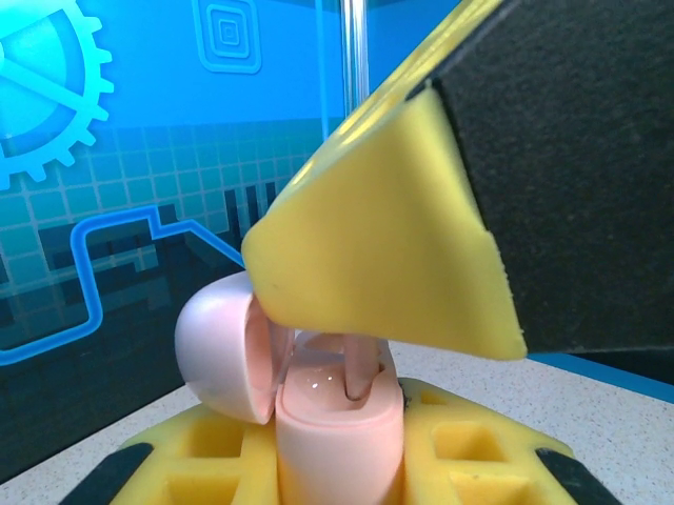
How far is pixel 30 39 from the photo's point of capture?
45.3cm

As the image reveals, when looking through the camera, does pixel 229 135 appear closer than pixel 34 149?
No

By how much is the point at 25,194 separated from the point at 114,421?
0.34 m

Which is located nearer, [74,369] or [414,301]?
[414,301]

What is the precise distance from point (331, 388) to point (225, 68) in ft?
2.19

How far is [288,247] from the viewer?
0.189 feet

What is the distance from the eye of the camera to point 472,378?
25.27 inches

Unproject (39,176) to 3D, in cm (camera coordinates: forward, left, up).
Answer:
(47.8, 35.1, 8.9)

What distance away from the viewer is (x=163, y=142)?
1.909 feet

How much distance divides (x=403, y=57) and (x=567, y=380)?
619 millimetres

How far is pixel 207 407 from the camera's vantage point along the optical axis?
71 millimetres

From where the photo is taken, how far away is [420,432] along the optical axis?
6.5 centimetres

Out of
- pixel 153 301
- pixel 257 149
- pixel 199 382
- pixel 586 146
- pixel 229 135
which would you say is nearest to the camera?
pixel 586 146

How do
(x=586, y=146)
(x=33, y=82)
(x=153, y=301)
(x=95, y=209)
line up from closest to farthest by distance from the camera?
1. (x=586, y=146)
2. (x=33, y=82)
3. (x=95, y=209)
4. (x=153, y=301)

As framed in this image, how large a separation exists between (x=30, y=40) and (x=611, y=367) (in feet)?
3.01

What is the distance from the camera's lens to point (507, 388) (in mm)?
612

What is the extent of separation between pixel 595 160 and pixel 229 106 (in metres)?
0.68

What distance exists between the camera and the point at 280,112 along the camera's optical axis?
72.6cm

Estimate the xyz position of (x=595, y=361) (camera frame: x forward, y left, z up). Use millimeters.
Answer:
(676, -431, -182)

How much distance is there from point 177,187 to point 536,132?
62.8 centimetres

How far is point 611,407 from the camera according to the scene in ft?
1.84

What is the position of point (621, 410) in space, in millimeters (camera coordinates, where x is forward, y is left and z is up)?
(553, -389, -217)
